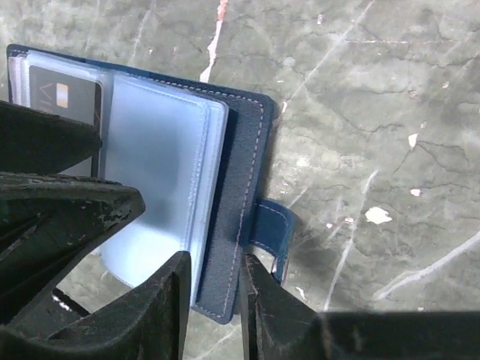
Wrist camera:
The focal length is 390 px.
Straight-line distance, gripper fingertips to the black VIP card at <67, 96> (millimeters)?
114 millimeters

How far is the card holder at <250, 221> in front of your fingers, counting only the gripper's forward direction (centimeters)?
2.2 centimeters

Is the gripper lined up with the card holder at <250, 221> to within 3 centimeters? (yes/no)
yes

